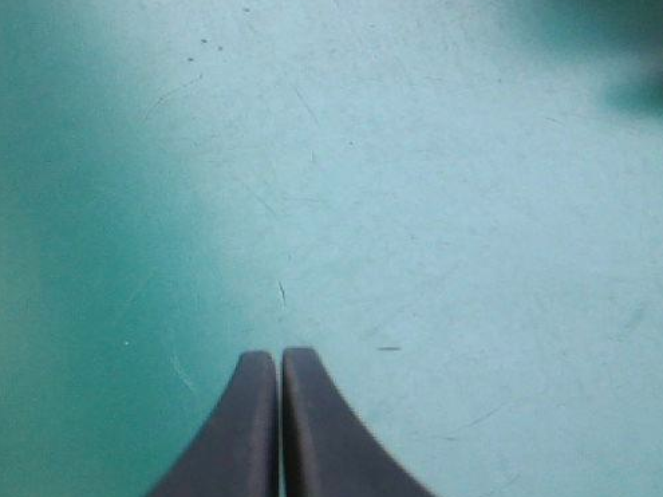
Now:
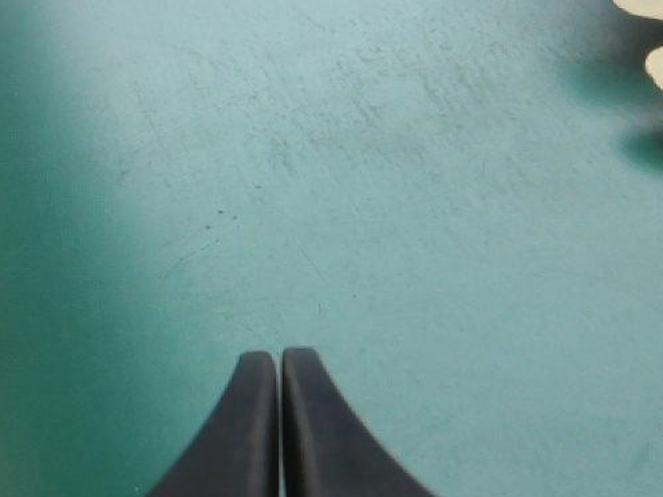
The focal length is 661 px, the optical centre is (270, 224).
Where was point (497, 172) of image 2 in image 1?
out of view
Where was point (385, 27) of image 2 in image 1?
out of view
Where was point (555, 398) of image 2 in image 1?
[556, 255]
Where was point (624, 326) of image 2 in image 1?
[640, 177]
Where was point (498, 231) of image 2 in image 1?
[515, 66]
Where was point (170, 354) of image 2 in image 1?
[154, 206]
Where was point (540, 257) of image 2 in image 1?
[558, 98]
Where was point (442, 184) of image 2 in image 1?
[457, 7]
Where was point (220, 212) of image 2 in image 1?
[203, 41]
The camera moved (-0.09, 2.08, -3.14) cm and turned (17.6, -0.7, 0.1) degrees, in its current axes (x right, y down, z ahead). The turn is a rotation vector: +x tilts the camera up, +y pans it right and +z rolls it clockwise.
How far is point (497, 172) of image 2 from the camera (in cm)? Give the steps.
Same point in image 1: out of view, so can't triangulate
Depth by eye ≈ 39.9 cm
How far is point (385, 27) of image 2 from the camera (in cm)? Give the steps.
Same point in image 1: out of view, so can't triangulate
Depth by eye ≈ 51.6 cm
